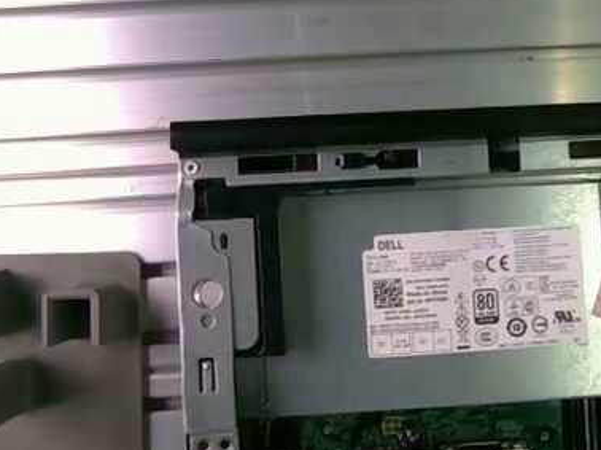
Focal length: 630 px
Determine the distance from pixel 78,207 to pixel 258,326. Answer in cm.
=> 21.5 centimetres
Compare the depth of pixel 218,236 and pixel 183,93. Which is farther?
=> pixel 183,93
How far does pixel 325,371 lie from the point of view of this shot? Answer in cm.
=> 21.8 centimetres
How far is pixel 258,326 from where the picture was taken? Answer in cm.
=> 20.9 centimetres
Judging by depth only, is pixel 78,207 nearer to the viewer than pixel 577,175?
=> no
